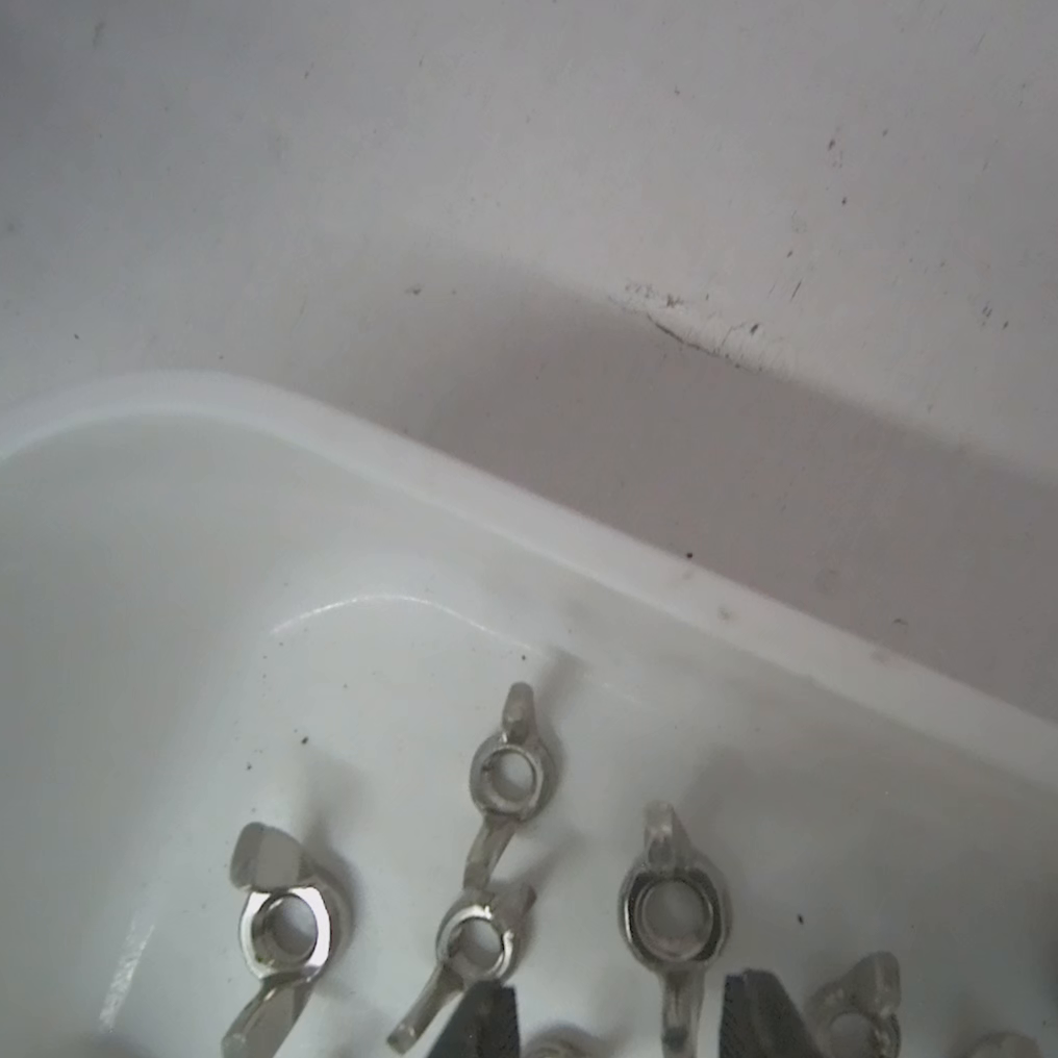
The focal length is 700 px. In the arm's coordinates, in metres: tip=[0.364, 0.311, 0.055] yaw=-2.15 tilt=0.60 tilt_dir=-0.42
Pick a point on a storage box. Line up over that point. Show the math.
Storage box: at (174, 399)
Where the gripper would land: (592, 915)
Error right in the picture: about -0.047 m
Error up in the picture: about 0.071 m
Picture right, in the arm's axes = (cos(yaw), sin(yaw)) = (cos(-2.15), sin(-2.15)) = (-0.547, -0.837)
Picture up, in the arm's axes = (-sin(yaw), cos(yaw)) = (0.837, -0.547)
Move = error right * picture right + error up * picture up = -0.047 * (-0.547, -0.837) + 0.071 * (0.837, -0.547) = (0.085, 0.001) m
New position = tip + move = (0.364, 0.311) + (0.085, 0.001) = (0.449, 0.312) m
Distance to move = sqrt(0.085^2 + 0.001^2) = 0.085 m
Lined up to begin with (within 0.02 m)? 0.085 >= 0.02, so no
